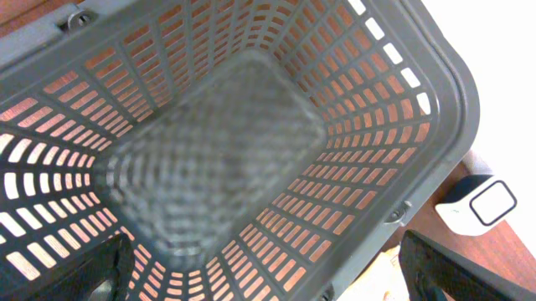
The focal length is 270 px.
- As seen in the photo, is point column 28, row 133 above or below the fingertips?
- above
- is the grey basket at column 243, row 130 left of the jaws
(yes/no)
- yes
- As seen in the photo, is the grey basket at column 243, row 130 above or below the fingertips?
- above
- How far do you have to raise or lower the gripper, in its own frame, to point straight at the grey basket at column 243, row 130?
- 4.1 in down
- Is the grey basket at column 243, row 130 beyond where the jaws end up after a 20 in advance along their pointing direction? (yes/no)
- no
